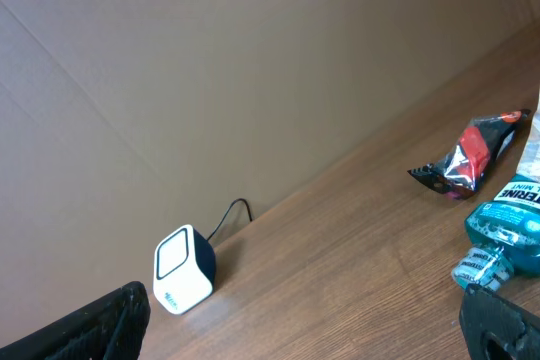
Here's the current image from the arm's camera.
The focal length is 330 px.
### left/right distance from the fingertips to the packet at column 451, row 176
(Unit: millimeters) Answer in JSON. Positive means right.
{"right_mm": 165}

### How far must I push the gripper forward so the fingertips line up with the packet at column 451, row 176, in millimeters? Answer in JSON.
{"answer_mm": 265}

